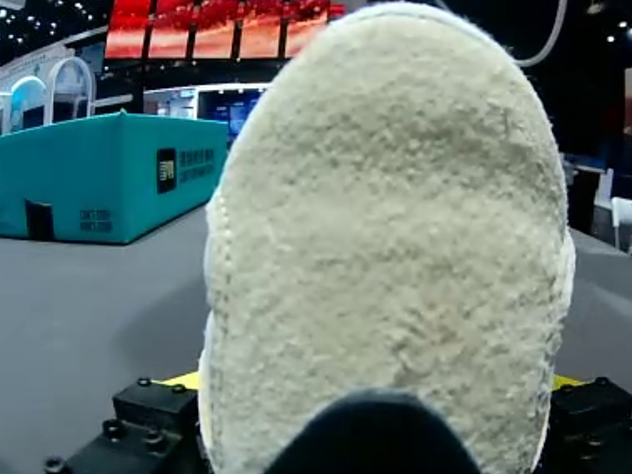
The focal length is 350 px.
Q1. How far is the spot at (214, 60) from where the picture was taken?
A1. 538.0cm

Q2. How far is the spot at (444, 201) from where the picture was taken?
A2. 5.3cm

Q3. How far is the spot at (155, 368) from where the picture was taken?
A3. 15.9cm

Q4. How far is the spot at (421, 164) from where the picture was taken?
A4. 5.4cm

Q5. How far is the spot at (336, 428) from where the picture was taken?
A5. 4.9cm

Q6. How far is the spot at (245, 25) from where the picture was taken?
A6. 523.1cm

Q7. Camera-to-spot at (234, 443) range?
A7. 5.5cm

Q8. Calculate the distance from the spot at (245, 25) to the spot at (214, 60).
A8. 80.1cm

